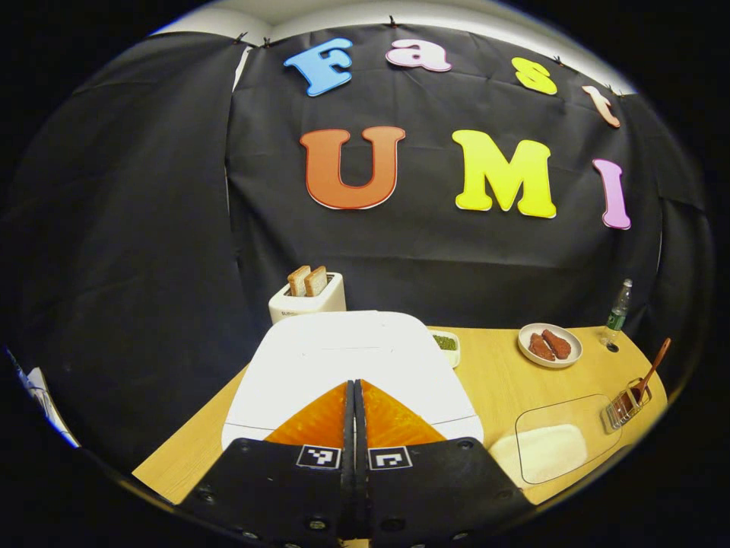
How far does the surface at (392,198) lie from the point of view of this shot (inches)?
27.2 inches

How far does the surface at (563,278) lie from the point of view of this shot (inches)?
25.0 inches

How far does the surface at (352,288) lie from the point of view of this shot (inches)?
30.9 inches

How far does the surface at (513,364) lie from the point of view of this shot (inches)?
18.1 inches

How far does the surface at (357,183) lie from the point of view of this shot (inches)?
27.3 inches

